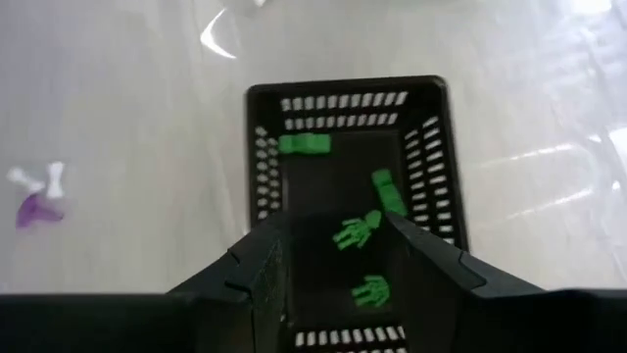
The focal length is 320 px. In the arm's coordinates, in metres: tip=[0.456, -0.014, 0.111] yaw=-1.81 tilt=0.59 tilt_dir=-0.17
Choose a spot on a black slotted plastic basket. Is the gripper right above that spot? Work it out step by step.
Black slotted plastic basket: pixel (261, 156)
Going straight down, the gripper lands at: (335, 238)
Gap right in the image ≈ -0.042 m
Gap up in the image ≈ 0.044 m
Image right, in the arm's axes = (cos(yaw), sin(yaw)) = (cos(-1.81), sin(-1.81)) = (-0.237, -0.972)
Image up, in the arm's axes = (-sin(yaw), cos(yaw)) = (0.972, -0.237)
Move = gap right × image right + gap up × image up = -0.042 × (-0.237, -0.972) + 0.044 × (0.972, -0.237) = (0.053, 0.030) m
New position = tip + move = (0.456, -0.014) + (0.053, 0.030) = (0.509, 0.016) m
Distance to move = √(0.053² + 0.030²) = 0.061 m
Lined up (within 0.02 m)? 0.061 ≥ 0.02, so no
